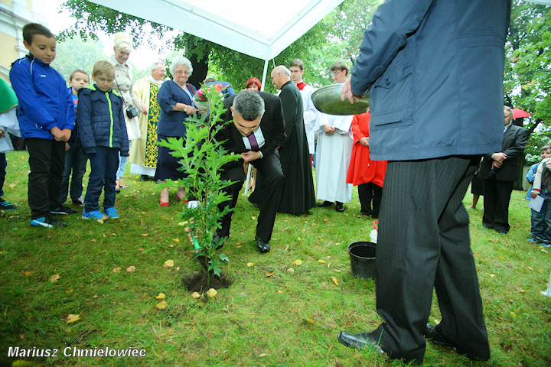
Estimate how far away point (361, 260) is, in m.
2.60
